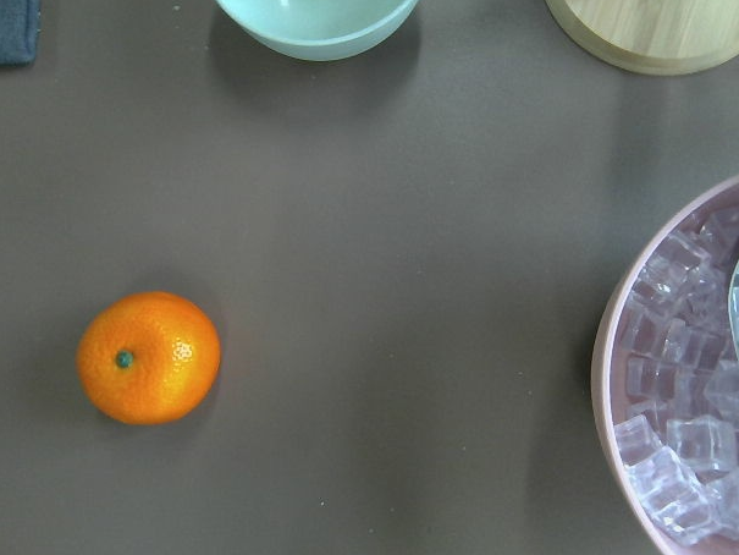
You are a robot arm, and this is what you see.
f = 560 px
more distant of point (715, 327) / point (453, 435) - Point (453, 435).
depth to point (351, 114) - 357 mm.
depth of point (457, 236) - 342 mm.
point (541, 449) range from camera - 323 mm.
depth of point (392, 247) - 344 mm.
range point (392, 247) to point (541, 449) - 145 mm.
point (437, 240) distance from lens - 342 mm.
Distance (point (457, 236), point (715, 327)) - 142 mm.
